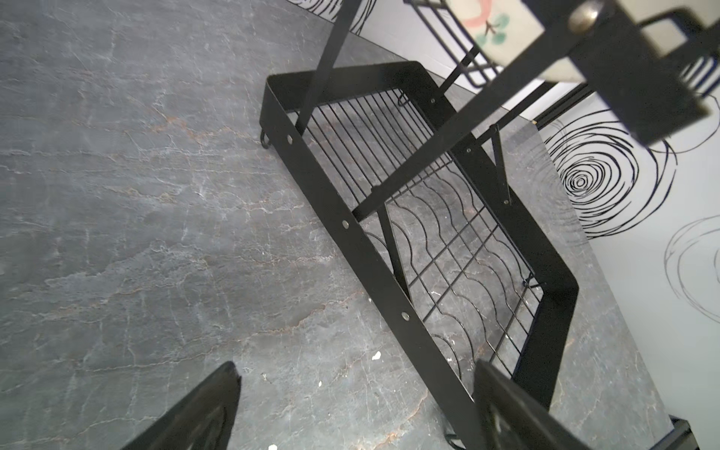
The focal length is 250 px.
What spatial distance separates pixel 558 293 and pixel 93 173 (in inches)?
23.10

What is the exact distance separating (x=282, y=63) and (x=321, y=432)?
16.31 inches

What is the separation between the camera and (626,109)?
10.5cm

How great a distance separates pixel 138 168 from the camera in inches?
8.99

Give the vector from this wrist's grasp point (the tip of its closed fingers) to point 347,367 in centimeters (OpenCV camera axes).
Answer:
(-1.0, 7.6, 15.2)

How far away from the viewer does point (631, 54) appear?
0.094 m

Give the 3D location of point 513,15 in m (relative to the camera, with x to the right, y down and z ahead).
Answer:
(0.091, -0.115, 0.147)

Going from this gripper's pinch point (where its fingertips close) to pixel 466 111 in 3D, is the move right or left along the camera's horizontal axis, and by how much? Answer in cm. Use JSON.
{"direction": "right", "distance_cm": 6.1}

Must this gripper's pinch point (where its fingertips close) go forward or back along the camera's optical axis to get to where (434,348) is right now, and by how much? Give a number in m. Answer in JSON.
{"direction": "forward", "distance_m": 0.129}

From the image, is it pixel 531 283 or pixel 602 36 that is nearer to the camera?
pixel 602 36

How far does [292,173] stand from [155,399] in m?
0.208

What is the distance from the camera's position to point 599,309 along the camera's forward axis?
0.511m

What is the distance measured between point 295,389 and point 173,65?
0.341m

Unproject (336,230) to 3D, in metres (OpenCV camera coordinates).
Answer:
(-0.023, 0.002, 0.263)

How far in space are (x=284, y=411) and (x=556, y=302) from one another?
0.408 metres

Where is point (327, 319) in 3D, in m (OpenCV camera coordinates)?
(-0.030, 0.086, 0.255)

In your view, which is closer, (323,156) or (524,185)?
(323,156)

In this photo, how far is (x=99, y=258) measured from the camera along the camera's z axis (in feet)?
0.634

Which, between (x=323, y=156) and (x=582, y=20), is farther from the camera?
(x=323, y=156)

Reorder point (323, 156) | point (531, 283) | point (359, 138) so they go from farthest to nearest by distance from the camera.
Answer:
point (531, 283) > point (359, 138) > point (323, 156)

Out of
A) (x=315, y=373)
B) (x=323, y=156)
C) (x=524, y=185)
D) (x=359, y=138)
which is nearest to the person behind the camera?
(x=315, y=373)

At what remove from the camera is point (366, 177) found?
343 mm

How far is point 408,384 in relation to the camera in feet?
0.878

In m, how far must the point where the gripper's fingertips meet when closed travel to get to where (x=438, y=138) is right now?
0.130

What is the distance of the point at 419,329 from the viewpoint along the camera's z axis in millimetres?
229

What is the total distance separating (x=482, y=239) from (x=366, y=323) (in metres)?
0.250

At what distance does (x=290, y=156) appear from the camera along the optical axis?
0.265 metres
